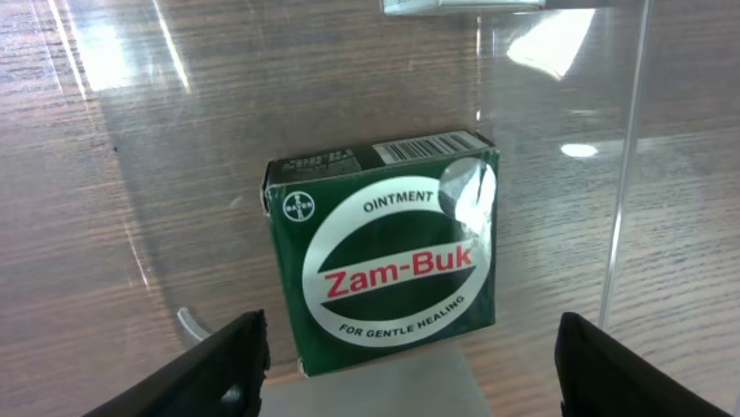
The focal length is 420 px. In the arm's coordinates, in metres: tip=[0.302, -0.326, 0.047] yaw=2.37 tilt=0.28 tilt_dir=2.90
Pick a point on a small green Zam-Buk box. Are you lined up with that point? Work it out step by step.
Small green Zam-Buk box: at (380, 207)
Going straight down, the gripper lands at: (391, 278)
Offset right in the image ≈ -0.003 m
Offset up in the image ≈ 0.021 m
Image right, in the arm's axes = (cos(yaw), sin(yaw)) = (cos(2.37), sin(2.37)) = (-0.717, 0.697)
Image up, in the arm's axes = (-sin(yaw), cos(yaw)) = (-0.697, -0.717)
Move = offset right × image right + offset up × image up = -0.003 × (-0.717, 0.697) + 0.021 × (-0.697, -0.717) = (-0.012, -0.017) m
Target = tip + move = (0.302, -0.326) + (-0.012, -0.017) = (0.290, -0.343) m
Length of the move = √((-0.012)² + (-0.017)²) = 0.021 m
Lined up (within 0.02 m)? 0.021 ≥ 0.02, so no
